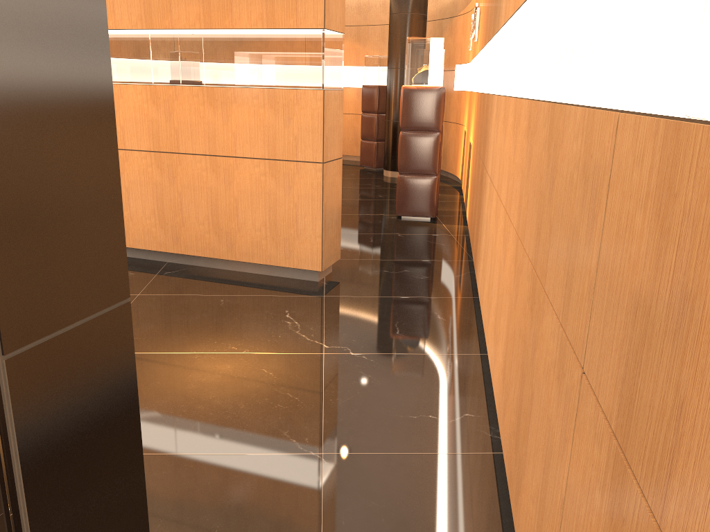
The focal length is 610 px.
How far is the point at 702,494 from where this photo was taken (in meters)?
0.69

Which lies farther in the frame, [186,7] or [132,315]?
[186,7]

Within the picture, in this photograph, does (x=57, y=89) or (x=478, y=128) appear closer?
(x=57, y=89)

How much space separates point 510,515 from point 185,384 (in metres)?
1.72

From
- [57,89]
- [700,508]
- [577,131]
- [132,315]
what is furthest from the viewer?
[132,315]

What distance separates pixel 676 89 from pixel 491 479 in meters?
1.92

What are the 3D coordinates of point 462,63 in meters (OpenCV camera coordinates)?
(1.69, -3.19, 9.66)

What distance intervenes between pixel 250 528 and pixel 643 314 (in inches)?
65.9

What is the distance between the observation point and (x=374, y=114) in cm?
1103

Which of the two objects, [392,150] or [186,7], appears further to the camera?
[392,150]

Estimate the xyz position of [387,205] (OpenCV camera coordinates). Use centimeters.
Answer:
(43, -79, 799)

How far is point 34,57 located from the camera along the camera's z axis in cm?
123

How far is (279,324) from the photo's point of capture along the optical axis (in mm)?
3937

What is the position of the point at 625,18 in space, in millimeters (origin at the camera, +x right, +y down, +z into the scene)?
(496, -454, 1127)

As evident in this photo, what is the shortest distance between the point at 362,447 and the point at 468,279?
2594 mm

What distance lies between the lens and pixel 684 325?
0.76 m

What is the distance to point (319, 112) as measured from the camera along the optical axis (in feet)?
14.4

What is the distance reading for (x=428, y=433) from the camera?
8.98ft

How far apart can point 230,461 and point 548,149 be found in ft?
5.61

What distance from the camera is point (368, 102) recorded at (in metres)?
11.1

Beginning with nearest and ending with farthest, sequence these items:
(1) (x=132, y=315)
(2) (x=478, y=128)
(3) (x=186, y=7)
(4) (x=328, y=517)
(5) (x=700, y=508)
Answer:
(5) (x=700, y=508) < (4) (x=328, y=517) < (1) (x=132, y=315) < (3) (x=186, y=7) < (2) (x=478, y=128)

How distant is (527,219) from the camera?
2.17 m

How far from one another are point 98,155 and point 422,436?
187 centimetres
